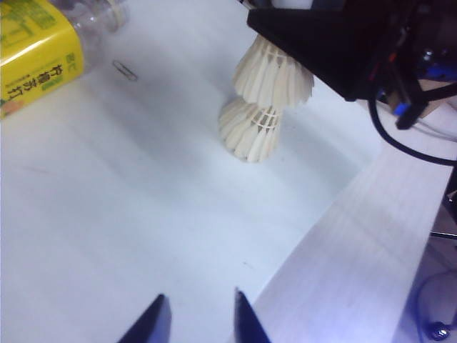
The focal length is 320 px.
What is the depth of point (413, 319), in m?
1.068
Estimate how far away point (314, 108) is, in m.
0.372
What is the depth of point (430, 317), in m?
1.090
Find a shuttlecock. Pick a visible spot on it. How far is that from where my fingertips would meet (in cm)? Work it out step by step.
Where the fingertips would meet: at (202, 302), depth ≈ 9.5 cm
Shuttlecock: at (250, 126), depth ≈ 29.0 cm
Ahead = object depth - fingertip depth = 29.0 - 9.5 = 19.5 cm
Right of the fingertips ≈ 2.3 cm
Down from the fingertips ≈ -7.9 cm
Total distance = sqrt(ahead^2 + right^2 + down^2) = sqrt(19.5^2 + 2.3^2 + (-7.9)^2) = 21.2 cm
